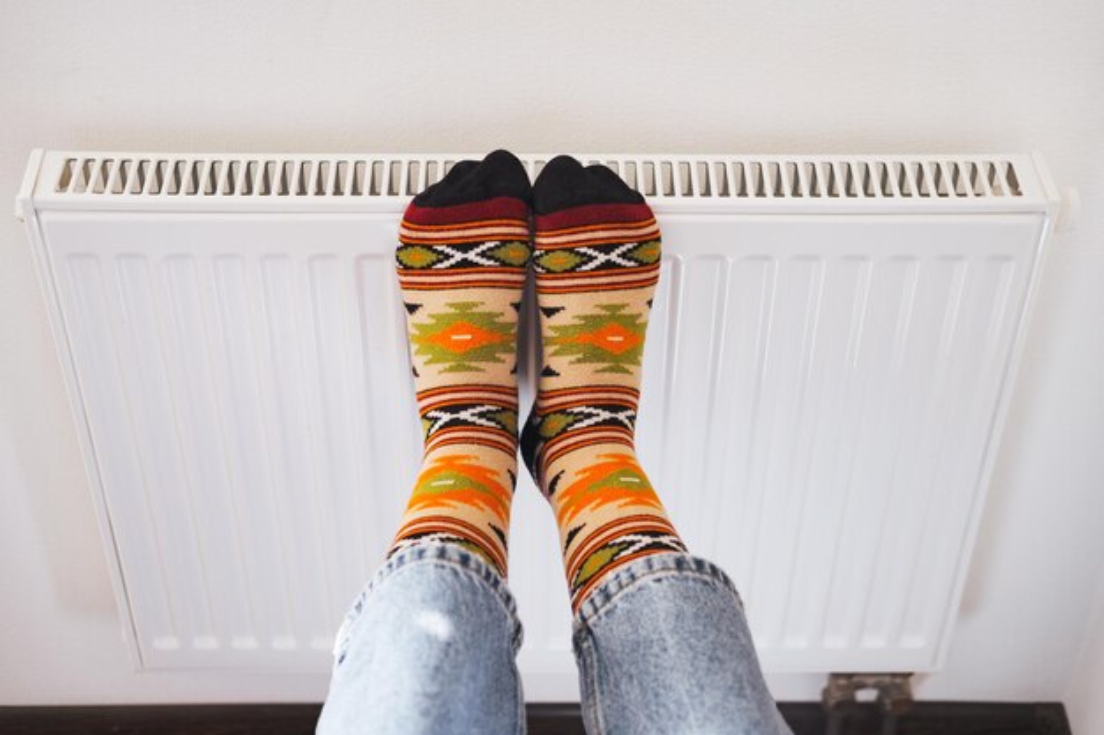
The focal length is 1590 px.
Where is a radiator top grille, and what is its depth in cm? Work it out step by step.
Pixel: (632, 170)
Opposite edges: (60, 177), (1020, 184)
Span in pixels = sqrt((1020 - 60)**2 + (184 - 177)**2) = 960 px
True span ~ 61.2 cm
Depth = focal length * true span / span in pixels = 1590 * 61.2 / 960 = 101.4 cm
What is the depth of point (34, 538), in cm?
122.9
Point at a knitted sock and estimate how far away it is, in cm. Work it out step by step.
Pixel: (593, 371)
Opposite edges: (579, 163), (582, 600)
Span in pixels = sqrt((582 - 579)**2 + (600 - 163)**2) = 437 px
True span ~ 28.6 cm
Depth = focal length * true span / span in pixels = 1590 * 28.6 / 437 = 104.1 cm
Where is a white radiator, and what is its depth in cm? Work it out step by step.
Pixel: (731, 432)
Opposite edges: (67, 383), (1006, 383)
Span in pixels = 1006 - 67 = 939 px
True span ~ 63.0 cm
Depth = focal length * true span / span in pixels = 1590 * 63.0 / 939 = 106.7 cm
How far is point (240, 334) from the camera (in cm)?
104.4
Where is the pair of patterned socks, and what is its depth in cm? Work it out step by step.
Pixel: (575, 358)
Opposite edges: (515, 157), (575, 608)
Span in pixels = sqrt((575 - 515)**2 + (608 - 157)**2) = 455 px
True span ~ 29.8 cm
Depth = focal length * true span / span in pixels = 1590 * 29.8 / 455 = 104.1 cm
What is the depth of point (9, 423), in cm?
116.0
